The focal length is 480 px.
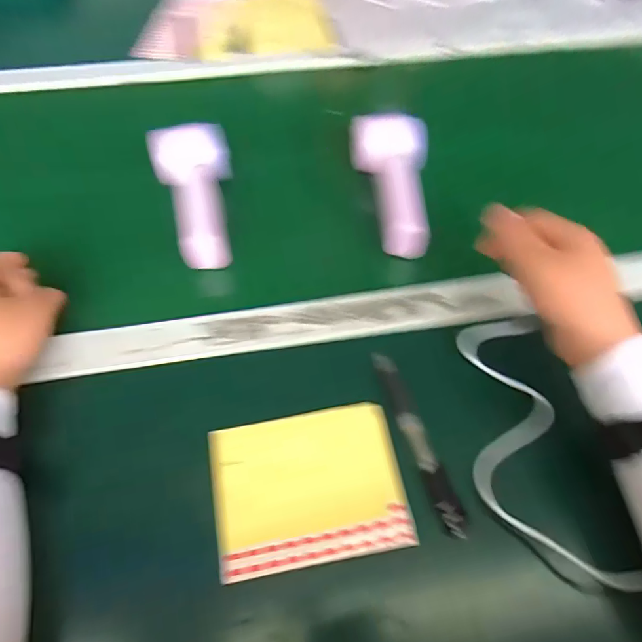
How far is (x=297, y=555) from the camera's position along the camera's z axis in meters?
0.303

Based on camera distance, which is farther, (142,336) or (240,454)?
(142,336)

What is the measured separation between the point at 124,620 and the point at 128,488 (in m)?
0.094

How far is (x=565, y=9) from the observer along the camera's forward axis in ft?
2.408

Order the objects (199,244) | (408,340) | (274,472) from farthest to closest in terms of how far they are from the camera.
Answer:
(408,340), (199,244), (274,472)

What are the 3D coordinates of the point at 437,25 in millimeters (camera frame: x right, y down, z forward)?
(179, -454, 732)

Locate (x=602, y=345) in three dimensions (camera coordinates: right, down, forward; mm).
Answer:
(174, 15, 295)

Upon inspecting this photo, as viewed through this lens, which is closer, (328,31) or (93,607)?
(93,607)

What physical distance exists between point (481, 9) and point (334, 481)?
0.753m

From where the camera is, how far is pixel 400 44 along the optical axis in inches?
28.13

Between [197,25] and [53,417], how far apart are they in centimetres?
62.2

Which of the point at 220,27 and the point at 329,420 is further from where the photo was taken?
the point at 220,27

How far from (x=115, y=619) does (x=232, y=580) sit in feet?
0.405

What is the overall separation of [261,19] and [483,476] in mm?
707

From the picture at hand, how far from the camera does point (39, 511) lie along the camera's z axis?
0.337 metres

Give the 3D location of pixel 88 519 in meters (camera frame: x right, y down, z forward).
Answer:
(-0.177, 0.151, 0.364)

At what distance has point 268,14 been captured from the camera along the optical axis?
719 millimetres

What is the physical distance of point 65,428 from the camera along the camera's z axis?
36.4cm

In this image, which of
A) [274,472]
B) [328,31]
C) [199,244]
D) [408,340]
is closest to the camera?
[274,472]

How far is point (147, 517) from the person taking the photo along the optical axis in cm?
39.6

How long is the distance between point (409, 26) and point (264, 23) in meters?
0.221

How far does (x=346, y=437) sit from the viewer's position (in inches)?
13.55

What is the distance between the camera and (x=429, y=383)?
475 millimetres
